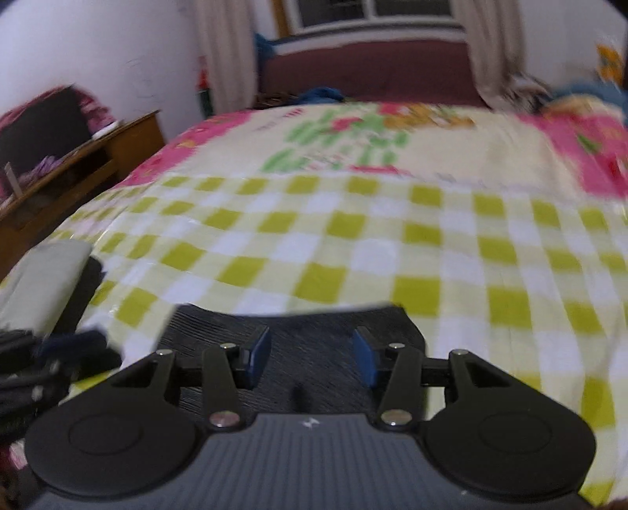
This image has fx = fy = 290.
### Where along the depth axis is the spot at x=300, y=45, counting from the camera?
It's about 1.77 m away.

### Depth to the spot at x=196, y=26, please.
Looks like 1.76 m.

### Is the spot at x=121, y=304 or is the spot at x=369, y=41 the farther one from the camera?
My answer is the spot at x=369, y=41.

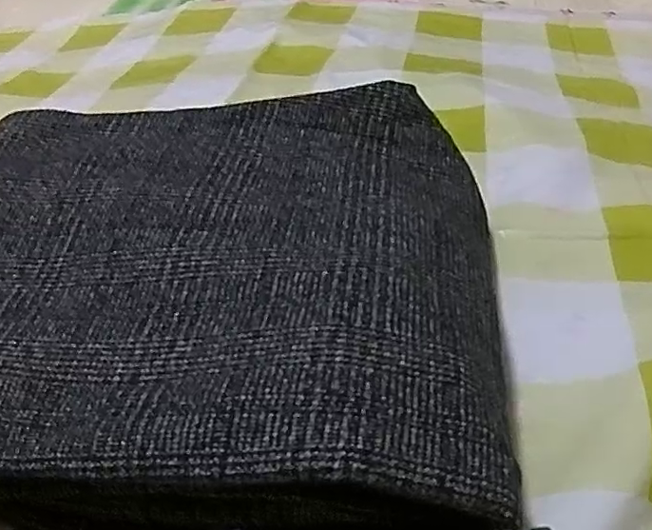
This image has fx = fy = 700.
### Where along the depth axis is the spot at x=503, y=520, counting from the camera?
It's about 0.16 m away.

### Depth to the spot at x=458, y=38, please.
Looks like 0.54 m.

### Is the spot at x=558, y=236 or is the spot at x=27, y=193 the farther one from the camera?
My answer is the spot at x=558, y=236.

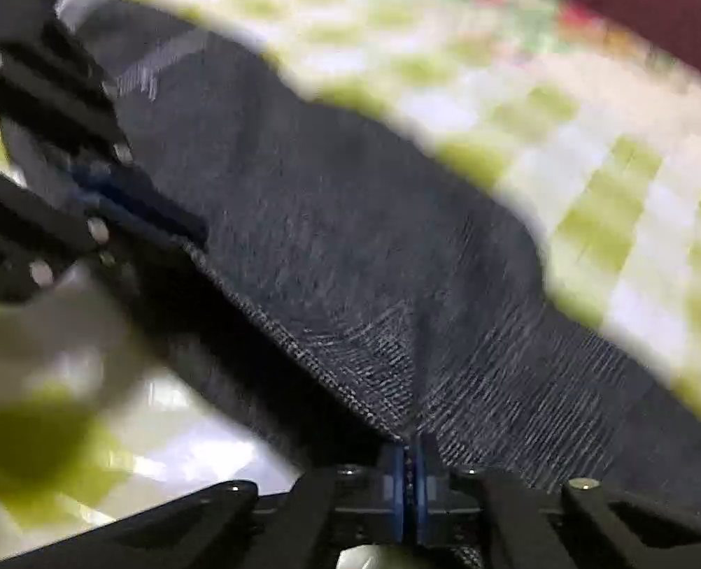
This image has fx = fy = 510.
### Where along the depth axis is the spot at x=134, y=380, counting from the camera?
It's about 0.19 m away.

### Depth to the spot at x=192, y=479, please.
Looks like 0.17 m.

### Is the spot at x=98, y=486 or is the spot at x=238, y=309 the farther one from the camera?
My answer is the spot at x=238, y=309.

